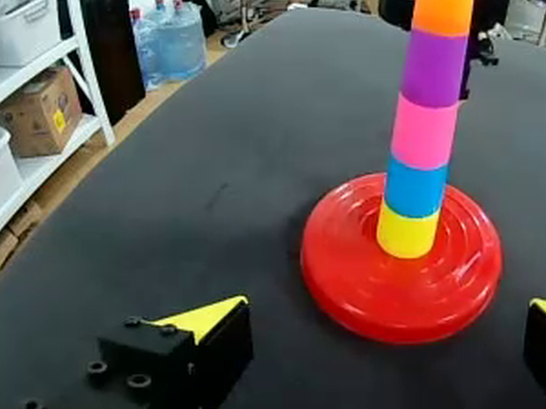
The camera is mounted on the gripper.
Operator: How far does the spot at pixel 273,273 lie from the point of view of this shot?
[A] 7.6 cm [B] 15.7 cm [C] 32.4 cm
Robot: [C] 32.4 cm
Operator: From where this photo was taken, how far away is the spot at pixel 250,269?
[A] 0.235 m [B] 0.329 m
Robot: [B] 0.329 m
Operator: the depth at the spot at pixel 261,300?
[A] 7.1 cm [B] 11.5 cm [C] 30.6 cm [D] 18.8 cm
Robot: [C] 30.6 cm
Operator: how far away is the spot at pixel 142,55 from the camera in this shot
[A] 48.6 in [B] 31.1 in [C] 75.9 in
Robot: [C] 75.9 in
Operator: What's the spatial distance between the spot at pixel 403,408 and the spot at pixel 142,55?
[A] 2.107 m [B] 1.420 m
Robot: [A] 2.107 m
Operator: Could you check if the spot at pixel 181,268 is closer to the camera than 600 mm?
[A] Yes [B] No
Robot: [A] Yes
